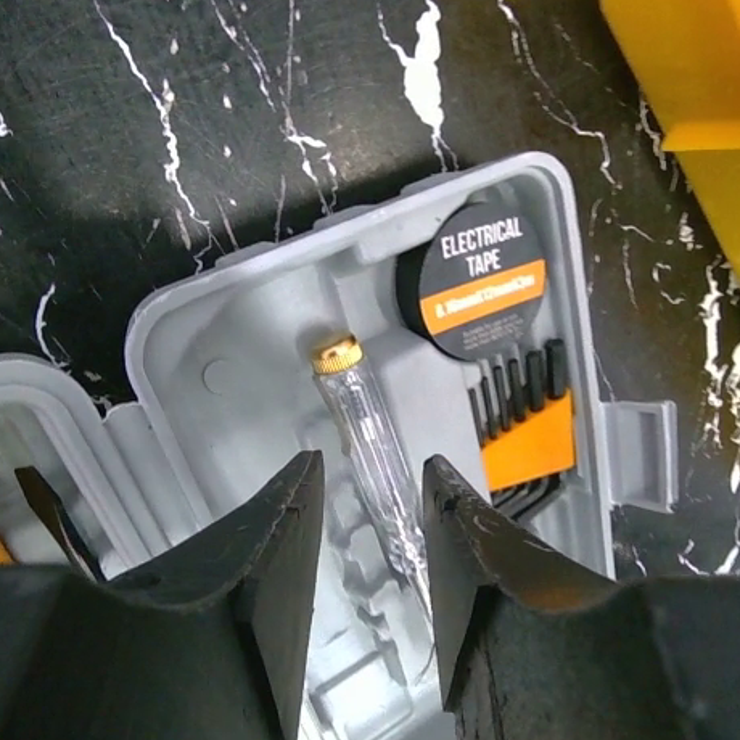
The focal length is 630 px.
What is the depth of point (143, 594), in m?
0.07
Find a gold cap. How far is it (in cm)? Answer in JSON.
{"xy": [338, 356], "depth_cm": 15.5}
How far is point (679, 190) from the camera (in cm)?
22.2
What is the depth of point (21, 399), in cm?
11.7
